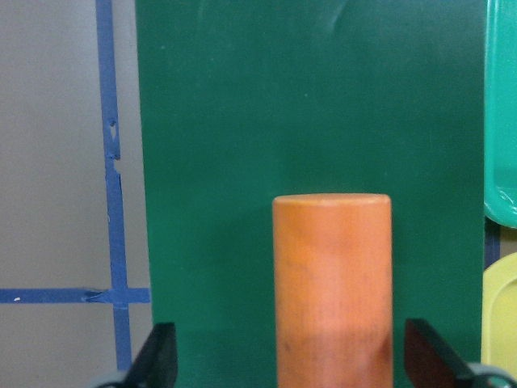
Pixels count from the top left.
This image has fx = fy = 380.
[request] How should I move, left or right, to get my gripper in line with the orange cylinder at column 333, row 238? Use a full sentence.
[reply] Relative to the gripper, the orange cylinder is on the right.
